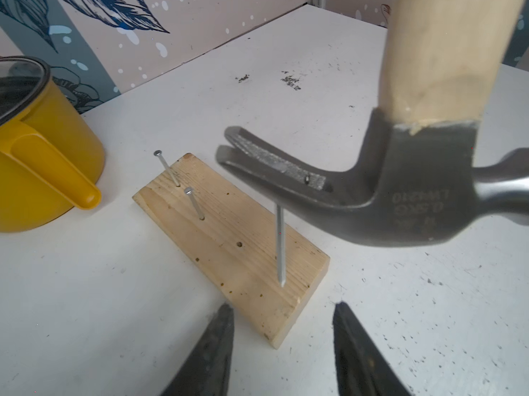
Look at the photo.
Would the tool's pointing direction hit within 40 millimetres of the wooden block? (Y/N) N
Would the tool's pointing direction hit within 40 millimetres of the nail at 192,197? (Y/N) N
how far should the hand go to the side and up or down to be in front of the handle at 456,6
Roughly is fine. Don't use digits. Right by forty-two millimetres, up by ninety-six millimetres
Suppose you drive the end effector forward by 260 millimetres. Would you still come up short of the nail at 192,197? (Y/N) N
